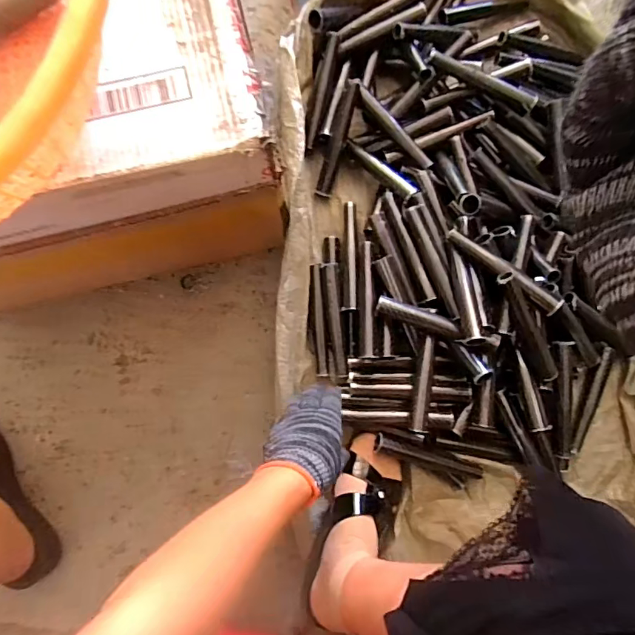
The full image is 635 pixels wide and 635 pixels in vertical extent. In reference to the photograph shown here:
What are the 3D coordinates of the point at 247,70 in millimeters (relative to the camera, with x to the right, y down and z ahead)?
(-56, -197, 369)

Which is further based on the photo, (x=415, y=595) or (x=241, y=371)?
(x=241, y=371)

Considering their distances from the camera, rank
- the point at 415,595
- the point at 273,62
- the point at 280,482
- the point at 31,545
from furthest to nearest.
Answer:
the point at 273,62 > the point at 31,545 > the point at 280,482 > the point at 415,595

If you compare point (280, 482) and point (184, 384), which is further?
point (184, 384)

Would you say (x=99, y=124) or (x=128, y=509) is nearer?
(x=99, y=124)

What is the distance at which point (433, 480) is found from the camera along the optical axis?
622 mm

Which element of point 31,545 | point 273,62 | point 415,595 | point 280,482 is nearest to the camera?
point 415,595

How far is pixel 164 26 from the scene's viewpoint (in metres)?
0.371

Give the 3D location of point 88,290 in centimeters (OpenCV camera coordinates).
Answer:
(-30.8, -3.7, 62.2)

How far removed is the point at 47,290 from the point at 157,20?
37.9 cm

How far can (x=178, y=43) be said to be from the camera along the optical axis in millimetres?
370

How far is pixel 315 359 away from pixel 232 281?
162 millimetres

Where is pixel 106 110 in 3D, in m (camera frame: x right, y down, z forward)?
(-0.166, -0.163, 0.363)

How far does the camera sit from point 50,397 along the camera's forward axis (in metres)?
0.629

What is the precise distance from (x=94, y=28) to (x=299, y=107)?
14.74 inches

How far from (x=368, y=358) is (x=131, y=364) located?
0.323 meters

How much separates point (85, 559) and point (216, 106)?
0.574 m

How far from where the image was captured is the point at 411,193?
59.1 cm

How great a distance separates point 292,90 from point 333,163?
0.340ft

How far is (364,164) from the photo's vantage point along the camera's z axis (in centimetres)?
63.0

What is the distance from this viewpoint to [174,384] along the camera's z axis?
2.091 feet

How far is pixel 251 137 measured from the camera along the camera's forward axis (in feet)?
1.191

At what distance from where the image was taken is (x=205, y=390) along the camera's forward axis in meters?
0.637
